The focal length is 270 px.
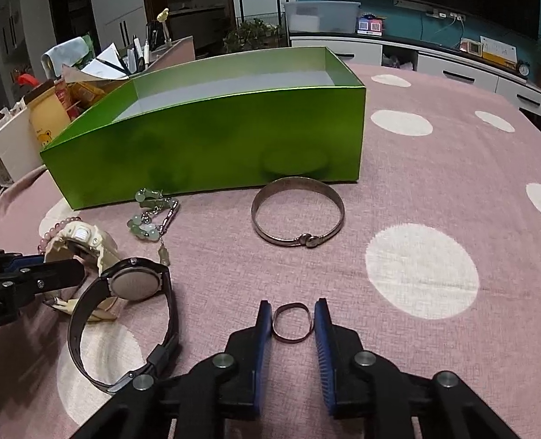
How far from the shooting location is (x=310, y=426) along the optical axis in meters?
0.087

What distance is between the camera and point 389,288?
0.425 feet

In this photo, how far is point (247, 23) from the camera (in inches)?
63.83

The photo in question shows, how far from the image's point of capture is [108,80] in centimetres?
39.9

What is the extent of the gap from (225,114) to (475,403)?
184 mm

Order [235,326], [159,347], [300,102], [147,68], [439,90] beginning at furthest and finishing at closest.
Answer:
[147,68] > [439,90] > [300,102] > [235,326] > [159,347]

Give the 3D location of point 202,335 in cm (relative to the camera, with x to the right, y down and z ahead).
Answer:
(-3.5, 5.7, 12.5)

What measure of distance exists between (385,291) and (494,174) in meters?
0.185

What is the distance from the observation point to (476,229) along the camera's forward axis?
0.148 meters

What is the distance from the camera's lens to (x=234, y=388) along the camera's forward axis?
0.065 m

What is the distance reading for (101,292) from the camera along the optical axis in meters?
0.119

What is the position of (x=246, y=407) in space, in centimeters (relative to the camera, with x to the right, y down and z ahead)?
(-0.7, 4.9, 5.9)

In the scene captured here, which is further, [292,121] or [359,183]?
[359,183]

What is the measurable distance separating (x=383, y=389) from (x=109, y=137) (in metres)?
0.216

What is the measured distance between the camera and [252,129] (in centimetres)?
16.9

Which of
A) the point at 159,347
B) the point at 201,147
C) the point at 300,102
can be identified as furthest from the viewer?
the point at 201,147

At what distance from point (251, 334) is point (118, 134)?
0.167m

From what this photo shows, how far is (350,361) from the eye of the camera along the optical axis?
7.2 cm

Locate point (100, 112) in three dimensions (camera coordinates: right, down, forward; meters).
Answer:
(-0.206, -0.131, 0.261)

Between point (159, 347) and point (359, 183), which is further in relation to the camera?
point (359, 183)

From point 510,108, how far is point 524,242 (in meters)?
0.416

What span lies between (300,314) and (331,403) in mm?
68

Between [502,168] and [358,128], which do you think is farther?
[502,168]
